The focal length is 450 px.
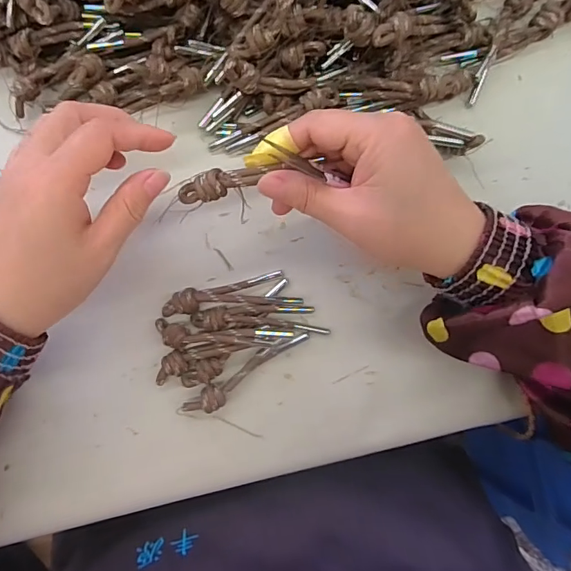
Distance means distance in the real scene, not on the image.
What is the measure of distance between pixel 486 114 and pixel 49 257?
298mm

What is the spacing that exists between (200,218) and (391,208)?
0.135 m

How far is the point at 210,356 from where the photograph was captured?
0.285 m

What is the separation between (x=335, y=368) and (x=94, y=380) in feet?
0.530

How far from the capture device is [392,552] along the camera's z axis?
10.11 inches

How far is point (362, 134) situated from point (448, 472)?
0.228 m

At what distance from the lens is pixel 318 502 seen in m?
0.288

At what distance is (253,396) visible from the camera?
0.296 metres

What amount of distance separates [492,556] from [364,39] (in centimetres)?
30.3

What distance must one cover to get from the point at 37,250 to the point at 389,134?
0.568 feet

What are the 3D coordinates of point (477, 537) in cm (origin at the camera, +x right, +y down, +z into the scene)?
(10.5, 14.3, 26.5)

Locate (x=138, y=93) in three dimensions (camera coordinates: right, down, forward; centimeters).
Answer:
(-10.3, -13.2, 30.3)

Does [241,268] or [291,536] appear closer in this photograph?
[291,536]

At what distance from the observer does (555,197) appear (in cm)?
33.2

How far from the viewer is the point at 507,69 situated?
336 mm

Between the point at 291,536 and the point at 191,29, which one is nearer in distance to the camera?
the point at 291,536

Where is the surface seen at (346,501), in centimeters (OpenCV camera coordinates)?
(3.6, 13.7, 28.8)

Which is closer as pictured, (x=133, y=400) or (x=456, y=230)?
(x=456, y=230)

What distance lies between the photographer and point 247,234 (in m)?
0.307

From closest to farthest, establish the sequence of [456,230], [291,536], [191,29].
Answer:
[456,230] < [291,536] < [191,29]

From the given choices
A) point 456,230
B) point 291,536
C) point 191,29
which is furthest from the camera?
point 191,29

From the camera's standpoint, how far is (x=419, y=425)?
30.2 centimetres

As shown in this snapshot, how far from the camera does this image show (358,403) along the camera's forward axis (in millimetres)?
301
